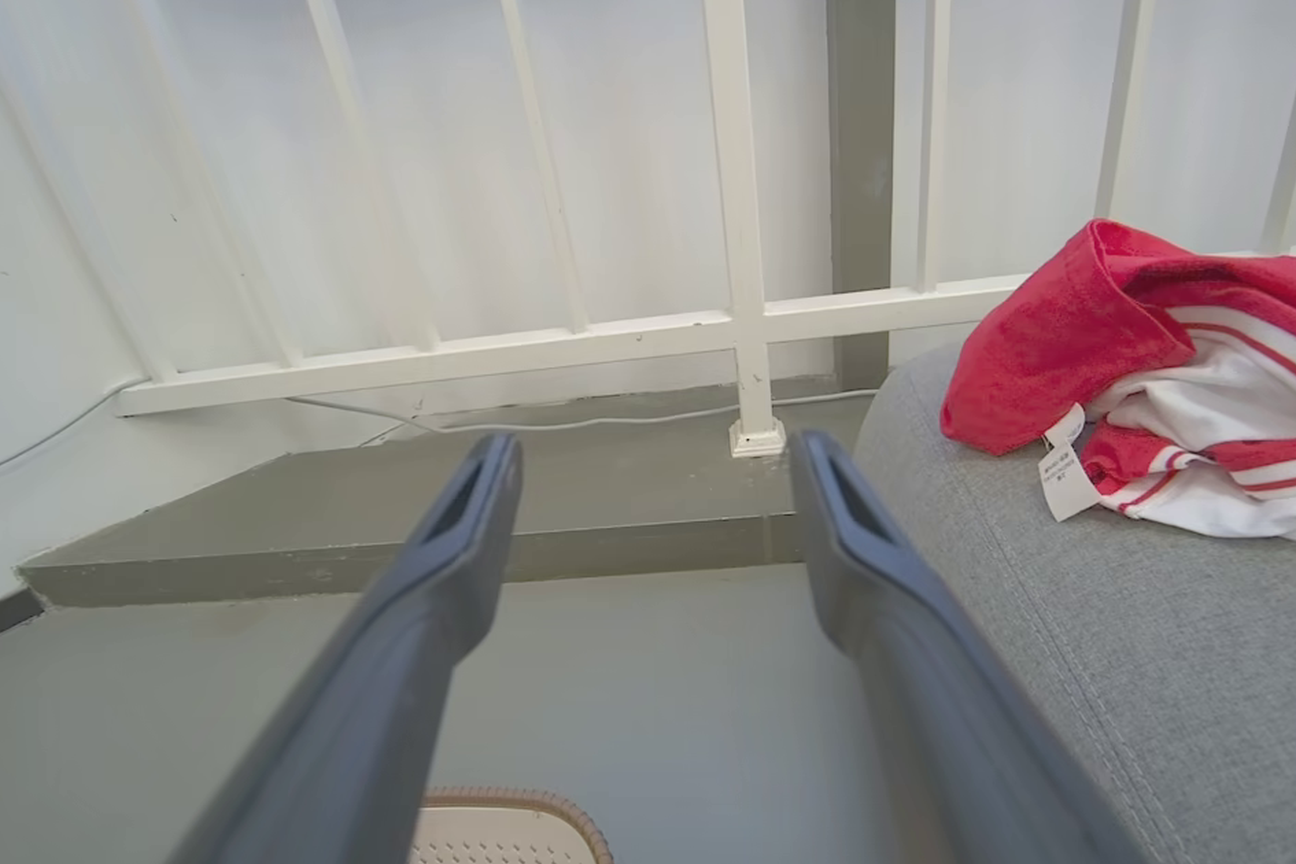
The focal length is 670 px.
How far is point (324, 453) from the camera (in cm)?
106.6
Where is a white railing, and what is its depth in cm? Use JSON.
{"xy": [591, 336], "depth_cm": 81.5}
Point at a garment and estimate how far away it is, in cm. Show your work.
Pixel: (1280, 377)
Endpoints: (1195, 529), (1255, 258)
Size in pixels = sqrt((1255 - 1195)^2 + (529 - 258)^2) = 278 px
True size: about 11.8 cm
Depth = focal length * true size / size in pixels = 670 * 11.8 / 278 = 28.4 cm
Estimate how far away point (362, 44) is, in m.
0.910
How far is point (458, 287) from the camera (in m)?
1.078
